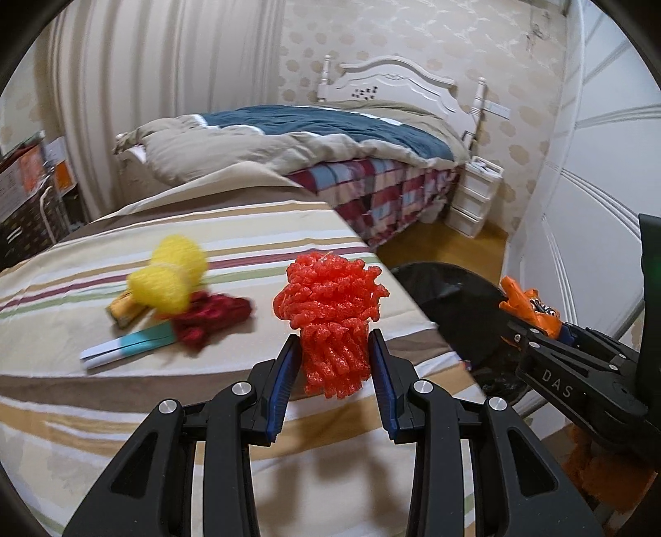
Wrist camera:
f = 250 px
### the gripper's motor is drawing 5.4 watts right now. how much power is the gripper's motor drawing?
5.4 watts

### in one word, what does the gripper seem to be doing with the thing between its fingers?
grasping

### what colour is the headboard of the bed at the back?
white

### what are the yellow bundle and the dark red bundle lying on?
the striped cloth

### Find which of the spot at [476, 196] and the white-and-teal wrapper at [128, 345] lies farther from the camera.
the spot at [476, 196]

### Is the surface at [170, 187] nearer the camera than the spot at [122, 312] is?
nope

